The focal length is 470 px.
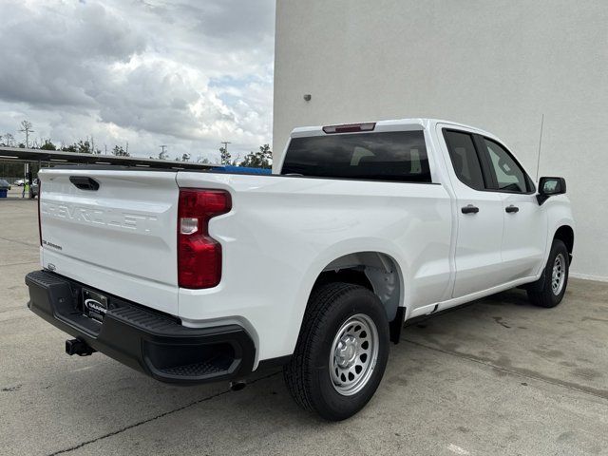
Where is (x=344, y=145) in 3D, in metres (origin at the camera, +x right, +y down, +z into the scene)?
(0.35, -0.72, 4.14)

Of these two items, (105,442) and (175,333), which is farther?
(105,442)

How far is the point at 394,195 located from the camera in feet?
10.2

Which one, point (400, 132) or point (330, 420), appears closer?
point (330, 420)

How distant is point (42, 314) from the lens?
303cm

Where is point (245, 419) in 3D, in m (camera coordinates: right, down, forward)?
(-0.37, 1.20, 2.96)

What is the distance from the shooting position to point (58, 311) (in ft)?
9.45

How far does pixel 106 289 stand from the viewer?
2.63 metres

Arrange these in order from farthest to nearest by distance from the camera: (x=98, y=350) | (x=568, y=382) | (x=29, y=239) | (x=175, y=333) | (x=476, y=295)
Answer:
(x=29, y=239) → (x=476, y=295) → (x=568, y=382) → (x=98, y=350) → (x=175, y=333)

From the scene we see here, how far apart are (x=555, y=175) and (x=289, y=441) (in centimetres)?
691

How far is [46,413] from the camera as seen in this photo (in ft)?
9.77

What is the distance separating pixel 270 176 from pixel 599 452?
2409 millimetres

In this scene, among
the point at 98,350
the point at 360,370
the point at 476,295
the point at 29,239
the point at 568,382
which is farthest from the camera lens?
the point at 29,239

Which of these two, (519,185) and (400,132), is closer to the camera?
(400,132)

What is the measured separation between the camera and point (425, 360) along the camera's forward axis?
3.98m

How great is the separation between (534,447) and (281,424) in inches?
57.7

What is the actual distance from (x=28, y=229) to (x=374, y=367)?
13.0 meters

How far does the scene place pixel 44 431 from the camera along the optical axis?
9.04ft

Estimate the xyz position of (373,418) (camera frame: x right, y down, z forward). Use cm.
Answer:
(44, 120, 299)

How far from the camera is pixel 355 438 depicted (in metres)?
2.75

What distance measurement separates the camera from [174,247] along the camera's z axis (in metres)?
2.20

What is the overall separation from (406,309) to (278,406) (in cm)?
108

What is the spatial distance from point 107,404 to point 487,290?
3.34m
